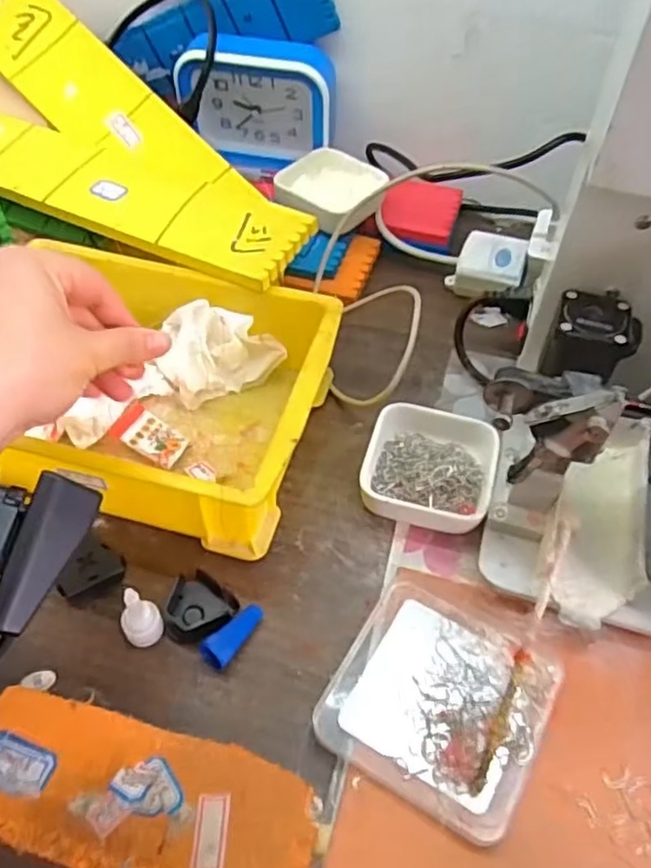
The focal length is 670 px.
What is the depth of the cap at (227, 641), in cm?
37.9
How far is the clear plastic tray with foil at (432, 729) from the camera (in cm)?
36.0
